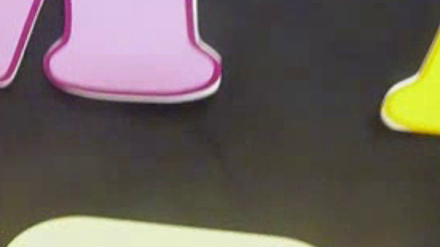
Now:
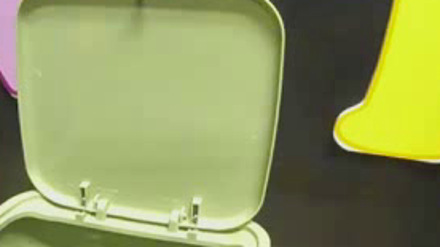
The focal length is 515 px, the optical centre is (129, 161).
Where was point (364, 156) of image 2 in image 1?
[410, 135]
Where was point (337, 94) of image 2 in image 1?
[388, 67]
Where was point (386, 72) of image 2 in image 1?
out of view
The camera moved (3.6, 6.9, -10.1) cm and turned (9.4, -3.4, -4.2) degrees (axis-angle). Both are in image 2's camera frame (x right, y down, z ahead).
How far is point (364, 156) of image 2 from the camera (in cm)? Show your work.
Match in image 1: (410, 135)
Lens distortion: too large to triangulate
Estimated depth ≈ 51.6 cm
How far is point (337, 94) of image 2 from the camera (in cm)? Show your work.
Match in image 1: (388, 67)
Lens distortion: too large to triangulate
Estimated depth ≈ 48.8 cm
